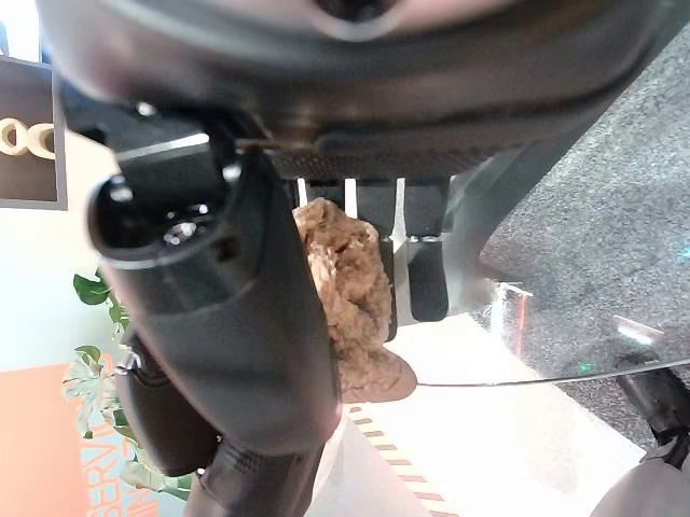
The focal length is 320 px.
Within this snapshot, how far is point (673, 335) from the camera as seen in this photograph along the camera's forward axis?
48.3 centimetres

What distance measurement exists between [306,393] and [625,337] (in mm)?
655

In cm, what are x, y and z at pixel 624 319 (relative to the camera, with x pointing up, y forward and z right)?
(-8.6, 53.1, 45.7)

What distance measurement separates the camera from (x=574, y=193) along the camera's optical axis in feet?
1.93

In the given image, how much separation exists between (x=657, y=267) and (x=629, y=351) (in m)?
0.14

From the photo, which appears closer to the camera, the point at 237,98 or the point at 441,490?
the point at 237,98

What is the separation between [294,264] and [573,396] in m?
0.71

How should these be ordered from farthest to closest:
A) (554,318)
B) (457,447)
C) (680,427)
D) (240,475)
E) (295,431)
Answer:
(457,447) → (554,318) → (680,427) → (240,475) → (295,431)

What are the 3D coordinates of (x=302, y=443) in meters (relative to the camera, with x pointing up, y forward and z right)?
(-0.049, 0.091, -0.012)

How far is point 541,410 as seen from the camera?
2.081ft

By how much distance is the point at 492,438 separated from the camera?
28.49 inches

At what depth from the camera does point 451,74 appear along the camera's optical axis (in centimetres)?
4.7

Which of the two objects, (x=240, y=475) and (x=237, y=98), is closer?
(x=237, y=98)

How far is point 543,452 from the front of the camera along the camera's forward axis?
0.63 metres

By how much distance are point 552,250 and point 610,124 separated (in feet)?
0.74

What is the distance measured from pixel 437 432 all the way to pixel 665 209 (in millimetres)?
684

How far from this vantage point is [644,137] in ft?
1.65

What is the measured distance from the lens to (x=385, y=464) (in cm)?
102.7

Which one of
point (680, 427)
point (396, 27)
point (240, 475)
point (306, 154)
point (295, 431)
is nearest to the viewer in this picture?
point (396, 27)

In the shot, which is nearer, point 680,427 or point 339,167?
point 339,167

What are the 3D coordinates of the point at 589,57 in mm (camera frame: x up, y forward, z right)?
(30, 47, 35)

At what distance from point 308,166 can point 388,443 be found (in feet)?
3.65

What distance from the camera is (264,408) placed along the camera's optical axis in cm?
7.7
